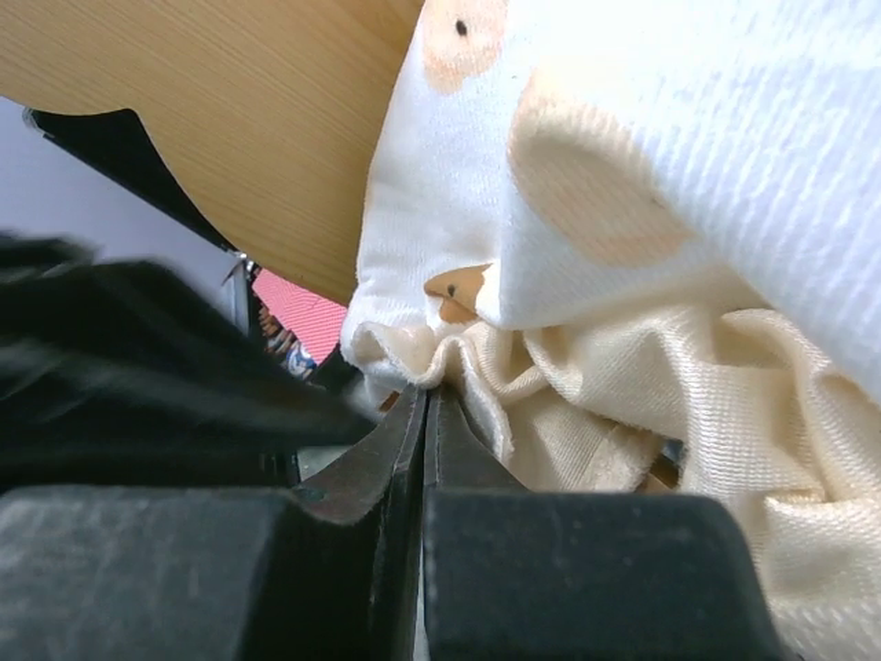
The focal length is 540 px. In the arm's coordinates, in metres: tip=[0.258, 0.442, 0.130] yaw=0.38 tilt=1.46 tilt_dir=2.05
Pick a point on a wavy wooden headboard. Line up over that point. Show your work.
Wavy wooden headboard: at (234, 124)
Going straight down, the gripper lands at: (432, 394)
Error right in the picture ≈ -0.025 m
Error up in the picture ≈ 0.079 m
Picture right, in the arm's axes = (cos(yaw), sin(yaw)) = (cos(0.38), sin(0.38)) = (0.929, 0.371)
Picture up, in the arm's axes = (-sin(yaw), cos(yaw)) = (-0.371, 0.929)
Move = error right × picture right + error up × picture up = -0.025 × (0.929, 0.371) + 0.079 × (-0.371, 0.929) = (-0.053, 0.064) m
Target = tip + move = (0.258, 0.442) + (-0.053, 0.064) = (0.205, 0.506) m
Distance to move = √((-0.053)² + 0.064²) = 0.083 m
Lined up before the move (within 0.02 m)? 0.083 ≥ 0.02, so no
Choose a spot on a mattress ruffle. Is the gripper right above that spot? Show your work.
Mattress ruffle: at (468, 351)
Going straight down, the gripper lands at: (432, 394)
Error right in the picture ≈ 0.026 m
Error up in the picture ≈ -0.001 m
Picture right, in the arm's axes = (cos(yaw), sin(yaw)) = (cos(0.38), sin(0.38)) = (0.929, 0.371)
Picture up, in the arm's axes = (-sin(yaw), cos(yaw)) = (-0.371, 0.929)
Move = error right × picture right + error up × picture up = 0.026 × (0.929, 0.371) + (-0.001) × (-0.371, 0.929) = (0.025, 0.009) m
Target = tip + move = (0.258, 0.442) + (0.025, 0.009) = (0.283, 0.451) m
Distance to move = √(0.025² + 0.009²) = 0.027 m
Lined up (within 0.02 m)? 0.027 ≥ 0.02, so no
